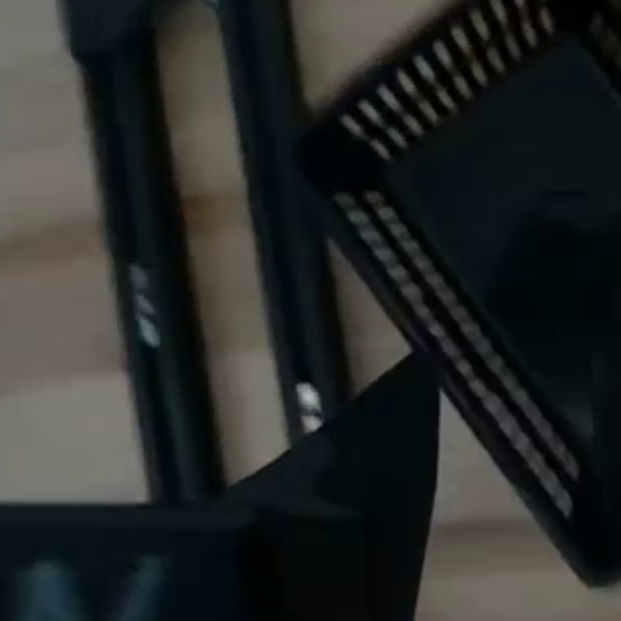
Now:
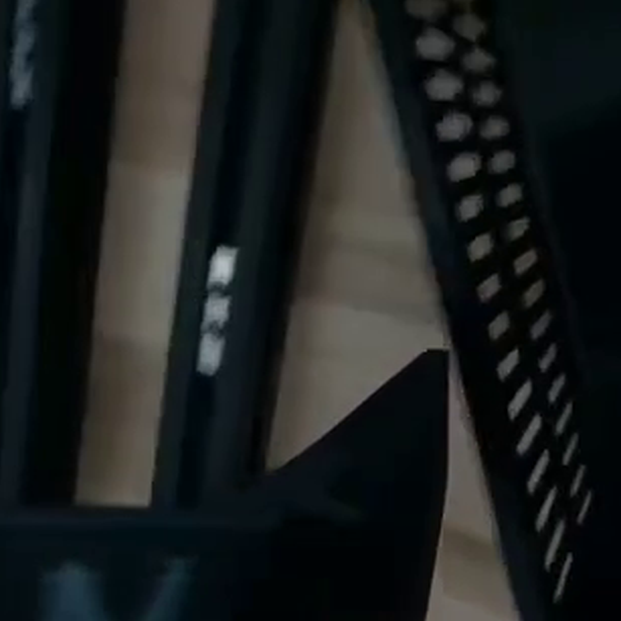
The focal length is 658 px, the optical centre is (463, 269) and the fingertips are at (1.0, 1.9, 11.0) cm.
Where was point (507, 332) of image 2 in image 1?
[486, 389]
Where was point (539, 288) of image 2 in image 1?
[498, 360]
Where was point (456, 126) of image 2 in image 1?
[401, 271]
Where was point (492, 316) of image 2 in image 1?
[470, 381]
